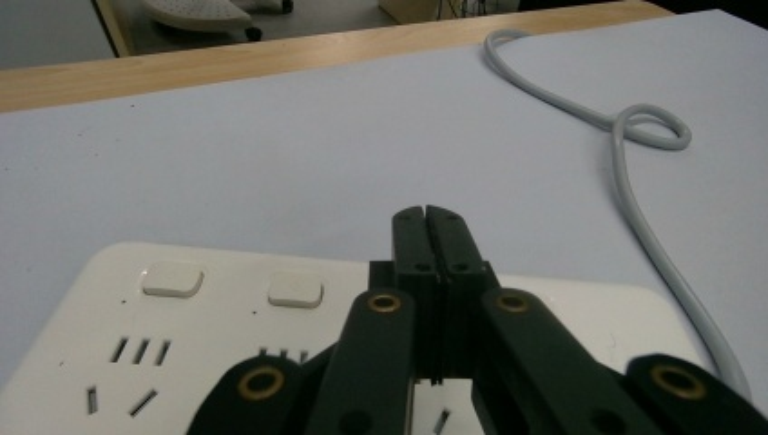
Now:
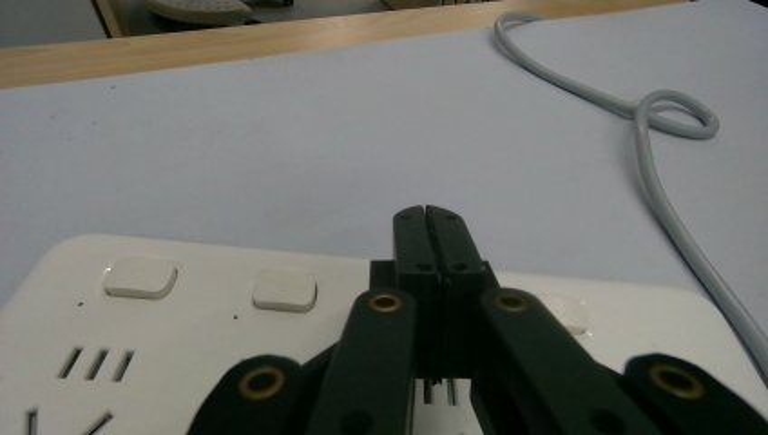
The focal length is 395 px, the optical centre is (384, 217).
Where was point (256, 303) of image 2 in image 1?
[271, 300]
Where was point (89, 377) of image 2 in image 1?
[135, 362]
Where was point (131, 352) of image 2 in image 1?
[168, 341]
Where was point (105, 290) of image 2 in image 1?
[143, 290]
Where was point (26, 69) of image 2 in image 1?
[49, 88]
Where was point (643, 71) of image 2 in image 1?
[624, 85]
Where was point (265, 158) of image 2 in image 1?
[273, 171]
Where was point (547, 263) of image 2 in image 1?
[528, 265]
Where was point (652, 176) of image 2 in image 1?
[626, 185]
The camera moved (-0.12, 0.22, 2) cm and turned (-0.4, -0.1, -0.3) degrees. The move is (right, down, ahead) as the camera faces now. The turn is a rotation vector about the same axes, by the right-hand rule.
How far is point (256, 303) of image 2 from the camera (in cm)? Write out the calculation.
Match in image 1: (271, 300)
Lens distortion: small
Corrected for the turn = (271, 300) rotated by (0.4, 0.1, 0.3) degrees = (271, 296)
Shift in x = 271 − 256 = 15 px
Pixels from centre = 271 − 384 = -113 px
Depth = (focal length × move right − pixels from centre × move ahead) ÷ shift = (395 × (-0.12) − (-113) × 2) ÷ 15 = (-47.4 − (-226)) ÷ 15 = 178.6 ÷ 15 = 11.9 cm
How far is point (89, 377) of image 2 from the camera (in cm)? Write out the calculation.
Match in image 1: (135, 362)
Lens distortion: small
Corrected for the turn = (135, 362) rotated by (0.4, 0.1, 0.3) degrees = (136, 357)
Shift in x = 136 − 89 = 47 px
Pixels from centre = 136 − 384 = -248 px
Depth = (focal length × move right − pixels from centre × move ahead) ÷ shift = (395 × (-0.12) − (-248) × 2) ÷ 47 = (-47.4 − (-496)) ÷ 47 = 448.6 ÷ 47 = 9.5 cm
